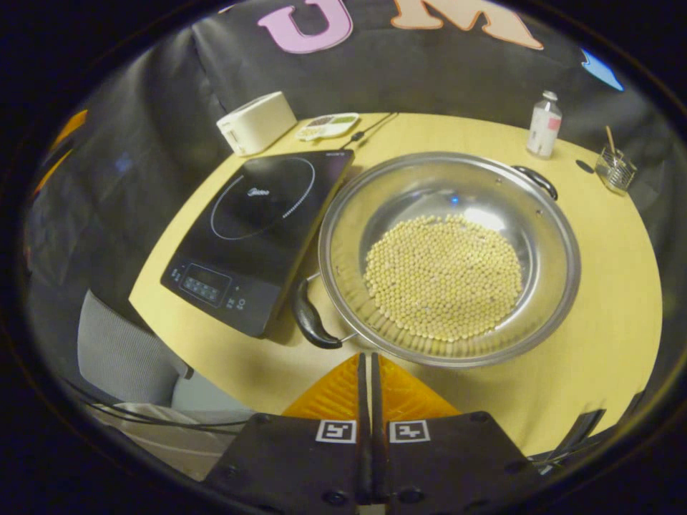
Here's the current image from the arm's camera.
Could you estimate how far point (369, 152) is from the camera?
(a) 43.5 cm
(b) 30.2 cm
(a) 43.5 cm
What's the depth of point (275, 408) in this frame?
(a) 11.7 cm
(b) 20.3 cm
(b) 20.3 cm
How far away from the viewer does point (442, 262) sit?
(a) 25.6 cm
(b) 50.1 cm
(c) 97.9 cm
(a) 25.6 cm
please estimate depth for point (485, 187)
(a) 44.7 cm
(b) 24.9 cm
(b) 24.9 cm
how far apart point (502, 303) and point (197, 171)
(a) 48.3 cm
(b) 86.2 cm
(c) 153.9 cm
(b) 86.2 cm
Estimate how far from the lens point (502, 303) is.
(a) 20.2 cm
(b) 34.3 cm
(a) 20.2 cm
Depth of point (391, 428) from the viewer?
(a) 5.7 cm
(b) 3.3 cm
(a) 5.7 cm
